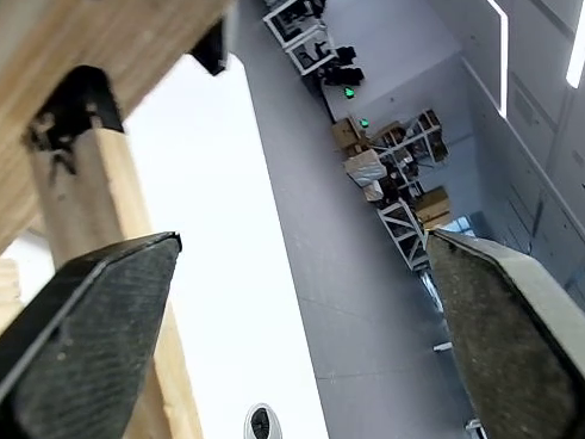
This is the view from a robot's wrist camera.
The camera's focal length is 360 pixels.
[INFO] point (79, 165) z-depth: 10 cm.
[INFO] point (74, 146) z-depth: 10 cm.
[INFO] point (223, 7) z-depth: 10 cm.
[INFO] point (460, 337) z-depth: 8 cm.
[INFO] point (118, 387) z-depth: 7 cm.
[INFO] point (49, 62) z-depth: 9 cm.
